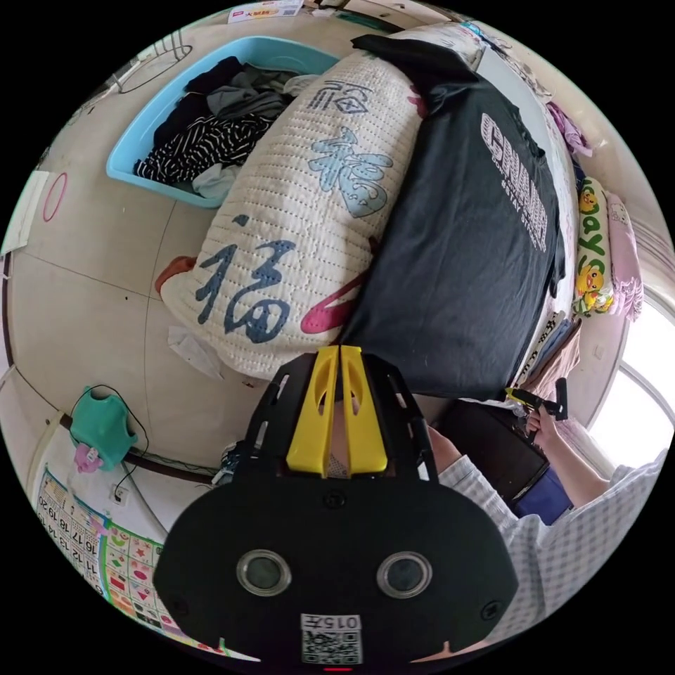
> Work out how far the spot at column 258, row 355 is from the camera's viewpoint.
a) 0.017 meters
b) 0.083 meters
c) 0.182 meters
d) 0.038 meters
c
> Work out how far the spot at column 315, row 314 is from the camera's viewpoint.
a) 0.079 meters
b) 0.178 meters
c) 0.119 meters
b
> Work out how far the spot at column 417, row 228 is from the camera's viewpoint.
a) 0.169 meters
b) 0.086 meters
a
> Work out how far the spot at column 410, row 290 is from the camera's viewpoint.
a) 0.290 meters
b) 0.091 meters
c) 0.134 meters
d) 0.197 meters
d
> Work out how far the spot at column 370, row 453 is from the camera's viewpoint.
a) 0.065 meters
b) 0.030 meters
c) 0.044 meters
a
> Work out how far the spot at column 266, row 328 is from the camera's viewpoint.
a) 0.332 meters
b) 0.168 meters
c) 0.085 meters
b
